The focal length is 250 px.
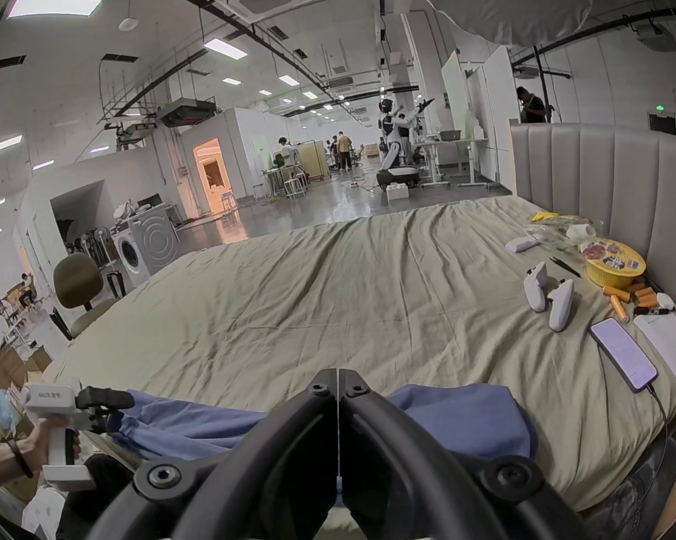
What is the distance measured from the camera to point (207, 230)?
496.8 cm

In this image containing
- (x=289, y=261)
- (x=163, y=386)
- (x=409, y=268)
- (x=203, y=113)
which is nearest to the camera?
(x=163, y=386)

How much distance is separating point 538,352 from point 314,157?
727.0 cm

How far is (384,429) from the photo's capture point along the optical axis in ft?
0.220

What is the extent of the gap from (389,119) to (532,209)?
3479 millimetres

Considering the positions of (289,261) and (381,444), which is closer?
(381,444)

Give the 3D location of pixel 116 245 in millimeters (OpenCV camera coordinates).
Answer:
(-2616, -271, 2211)

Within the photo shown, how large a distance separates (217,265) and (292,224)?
269.1 cm

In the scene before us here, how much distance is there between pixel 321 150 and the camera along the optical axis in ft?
21.730

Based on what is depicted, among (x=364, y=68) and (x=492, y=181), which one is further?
(x=364, y=68)

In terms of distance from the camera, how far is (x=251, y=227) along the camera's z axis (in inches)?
161.45

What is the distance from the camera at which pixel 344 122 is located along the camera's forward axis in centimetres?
655.1

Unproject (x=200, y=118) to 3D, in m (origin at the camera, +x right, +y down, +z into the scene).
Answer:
(-3.994, -4.383, 5.744)

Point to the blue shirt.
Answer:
(199, 424)

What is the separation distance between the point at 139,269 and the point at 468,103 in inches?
191.46

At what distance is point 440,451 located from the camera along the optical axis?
0.053m

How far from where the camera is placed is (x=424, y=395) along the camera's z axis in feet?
0.937

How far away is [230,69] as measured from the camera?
5334 mm
